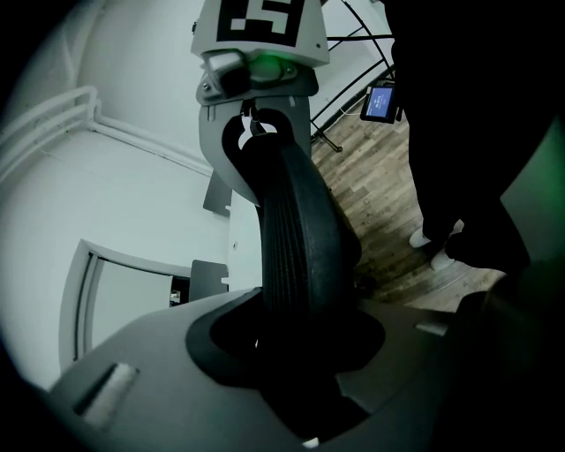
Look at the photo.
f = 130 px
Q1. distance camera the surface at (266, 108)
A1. 9.9 centimetres.

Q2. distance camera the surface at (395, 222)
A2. 84.3 centimetres.

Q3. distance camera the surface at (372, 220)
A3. 98.4 centimetres.

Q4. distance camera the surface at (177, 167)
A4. 111.5 centimetres.

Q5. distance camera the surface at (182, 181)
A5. 108.0 centimetres.

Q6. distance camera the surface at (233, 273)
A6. 81.9 centimetres.

